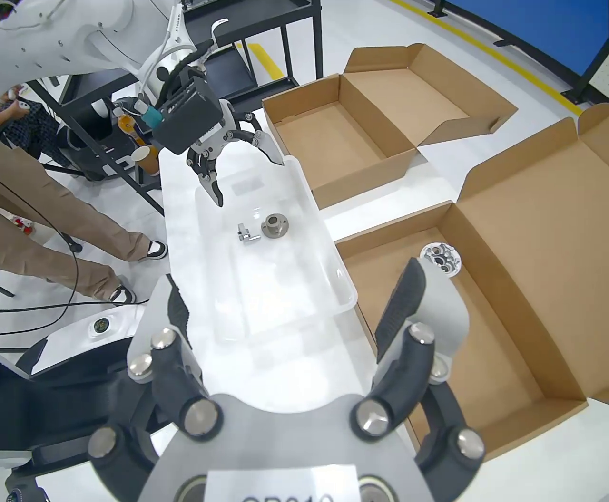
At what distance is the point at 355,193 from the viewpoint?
45.3 centimetres

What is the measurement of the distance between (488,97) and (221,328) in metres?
0.715

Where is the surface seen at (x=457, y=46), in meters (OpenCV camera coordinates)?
(1.208, -1.533, 1.544)

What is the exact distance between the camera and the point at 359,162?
0.502 metres

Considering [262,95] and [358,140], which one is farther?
[262,95]

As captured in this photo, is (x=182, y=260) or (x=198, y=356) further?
(x=182, y=260)

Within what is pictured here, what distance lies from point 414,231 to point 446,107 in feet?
1.081

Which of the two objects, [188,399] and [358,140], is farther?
[358,140]

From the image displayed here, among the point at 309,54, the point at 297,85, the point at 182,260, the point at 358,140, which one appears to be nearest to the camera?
the point at 182,260

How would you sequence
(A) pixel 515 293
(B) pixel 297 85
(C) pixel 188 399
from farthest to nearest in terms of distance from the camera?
(B) pixel 297 85
(A) pixel 515 293
(C) pixel 188 399

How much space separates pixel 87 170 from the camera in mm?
1443

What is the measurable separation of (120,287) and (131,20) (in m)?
1.243

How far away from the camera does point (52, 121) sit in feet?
4.015

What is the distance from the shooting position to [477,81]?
18.13 inches

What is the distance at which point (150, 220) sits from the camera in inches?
53.74

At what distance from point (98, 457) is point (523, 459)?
47.1 centimetres

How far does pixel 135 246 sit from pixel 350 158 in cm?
118.5

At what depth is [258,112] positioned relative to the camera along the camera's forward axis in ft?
2.052

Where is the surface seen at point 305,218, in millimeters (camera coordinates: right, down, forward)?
(15, -61, 460)

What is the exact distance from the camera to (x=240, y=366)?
363 millimetres

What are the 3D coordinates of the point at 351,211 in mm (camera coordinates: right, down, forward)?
(106, -74, 449)

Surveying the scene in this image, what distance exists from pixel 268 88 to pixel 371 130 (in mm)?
788

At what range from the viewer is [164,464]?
0.050 meters
